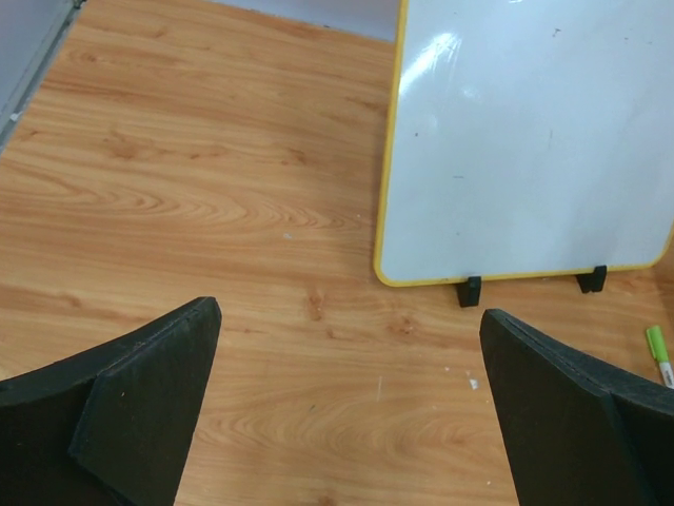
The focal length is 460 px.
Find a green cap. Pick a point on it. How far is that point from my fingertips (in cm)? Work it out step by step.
Where the fingertips would meet: pixel (348, 314), depth ≈ 14.9 cm
Green cap: pixel (653, 332), depth ≈ 49.7 cm
Ahead = object depth − fingertip depth = 49.7 − 14.9 = 34.8 cm
Right of the fingertips ≈ 33.5 cm
Down from the fingertips ≈ 6.4 cm
Total distance = √(ahead² + right² + down²) = √(34.8² + 33.5² + 6.4²) = 48.7 cm
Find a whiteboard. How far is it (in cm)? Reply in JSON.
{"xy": [560, 95], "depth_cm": 39.4}
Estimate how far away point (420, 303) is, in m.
0.461
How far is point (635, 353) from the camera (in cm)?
48.8
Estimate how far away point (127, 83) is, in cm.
51.4
